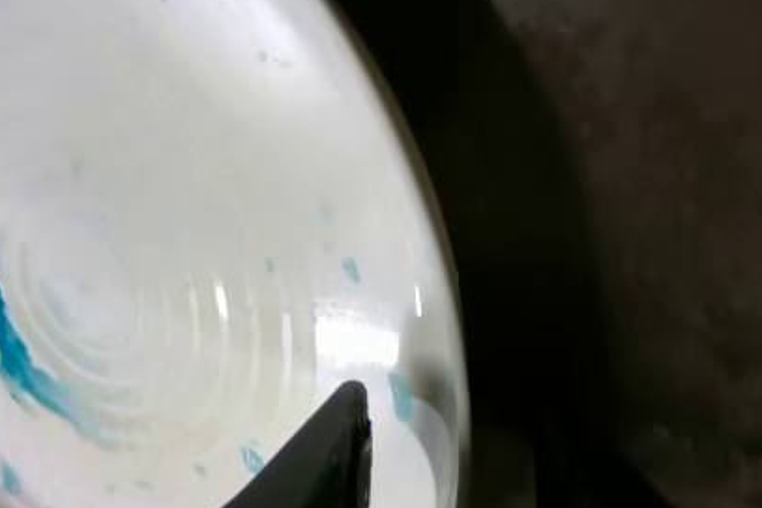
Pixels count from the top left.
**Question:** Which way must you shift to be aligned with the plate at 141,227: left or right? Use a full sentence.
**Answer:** For alignment with the plate at 141,227, the direction of travel is left.

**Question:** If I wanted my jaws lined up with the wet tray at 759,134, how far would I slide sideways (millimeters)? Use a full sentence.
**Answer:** For the fingers to line up with the wet tray at 759,134, the hand should shift 38 millimeters to the right.

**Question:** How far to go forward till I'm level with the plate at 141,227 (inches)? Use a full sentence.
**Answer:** Looking down the gripper's axis, the fingertips are behind the plate at 141,227 by 1.2 inches.

